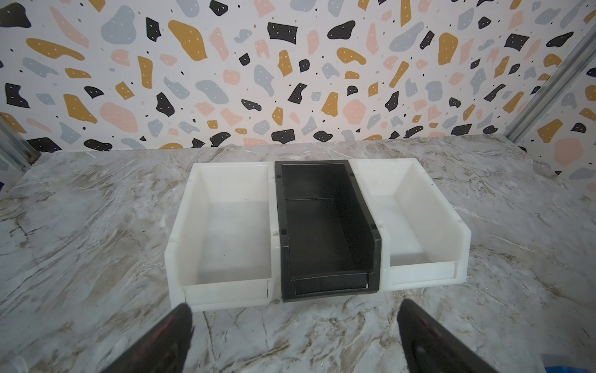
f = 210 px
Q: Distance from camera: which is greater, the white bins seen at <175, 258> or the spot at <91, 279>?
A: The spot at <91, 279> is deeper.
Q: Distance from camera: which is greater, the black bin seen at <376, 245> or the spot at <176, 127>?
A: The spot at <176, 127> is deeper.
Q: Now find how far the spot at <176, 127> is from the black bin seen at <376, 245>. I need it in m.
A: Roughly 0.448 m in a straight line.
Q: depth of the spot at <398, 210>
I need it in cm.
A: That's 37.7 cm.
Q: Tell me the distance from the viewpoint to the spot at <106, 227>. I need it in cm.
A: I'd estimate 32.1 cm.
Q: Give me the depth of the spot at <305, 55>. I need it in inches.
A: Somewhere near 15.6 in.
